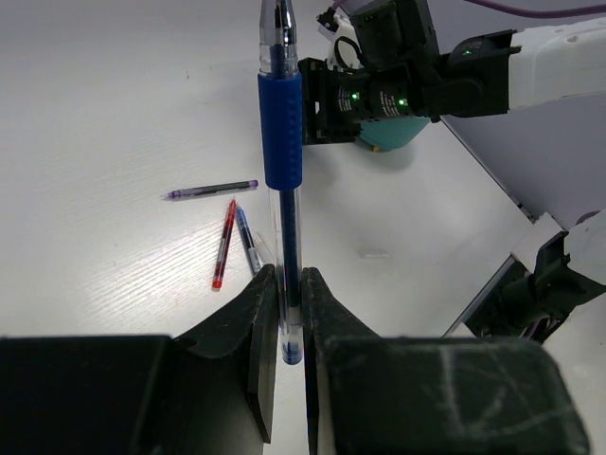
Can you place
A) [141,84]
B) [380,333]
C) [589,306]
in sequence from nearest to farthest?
[380,333]
[141,84]
[589,306]

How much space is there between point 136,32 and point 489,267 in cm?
65.0

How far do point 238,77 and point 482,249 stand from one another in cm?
48.5

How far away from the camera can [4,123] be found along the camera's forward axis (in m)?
0.390

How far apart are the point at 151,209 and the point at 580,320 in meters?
0.707

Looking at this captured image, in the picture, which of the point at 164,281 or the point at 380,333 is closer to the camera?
the point at 164,281

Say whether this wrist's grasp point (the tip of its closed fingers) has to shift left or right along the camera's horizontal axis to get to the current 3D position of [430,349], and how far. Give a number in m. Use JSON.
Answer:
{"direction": "right", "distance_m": 0.017}

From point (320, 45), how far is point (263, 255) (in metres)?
0.479

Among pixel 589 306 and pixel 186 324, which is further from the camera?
pixel 589 306

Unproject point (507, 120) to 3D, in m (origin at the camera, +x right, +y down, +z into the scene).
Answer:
(0.401, -0.223, 0.731)

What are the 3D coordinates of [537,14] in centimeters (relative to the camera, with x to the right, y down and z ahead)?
(39.2, -36.9, 62.1)

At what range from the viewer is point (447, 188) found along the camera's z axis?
65.6cm

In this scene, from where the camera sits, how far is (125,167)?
423 millimetres

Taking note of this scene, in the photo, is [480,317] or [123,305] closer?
[123,305]

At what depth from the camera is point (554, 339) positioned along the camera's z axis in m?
0.585

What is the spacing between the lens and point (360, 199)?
0.553 metres

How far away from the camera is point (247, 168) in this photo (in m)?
0.494

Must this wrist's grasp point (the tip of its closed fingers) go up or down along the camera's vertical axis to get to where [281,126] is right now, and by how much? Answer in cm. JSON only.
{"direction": "up", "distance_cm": 4.2}

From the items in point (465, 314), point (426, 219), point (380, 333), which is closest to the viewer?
point (380, 333)

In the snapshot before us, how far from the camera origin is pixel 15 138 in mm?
387

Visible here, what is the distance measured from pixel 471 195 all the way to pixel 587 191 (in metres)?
0.225

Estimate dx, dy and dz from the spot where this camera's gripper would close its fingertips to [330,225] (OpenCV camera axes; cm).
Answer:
(4.0, -2.7, 35.7)

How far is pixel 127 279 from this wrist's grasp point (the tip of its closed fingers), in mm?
278

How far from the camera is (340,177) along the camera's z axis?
55.7cm

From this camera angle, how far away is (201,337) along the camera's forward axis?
7.7 centimetres

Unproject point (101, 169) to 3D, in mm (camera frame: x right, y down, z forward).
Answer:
(-228, -71, 410)

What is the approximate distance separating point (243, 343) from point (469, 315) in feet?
1.749
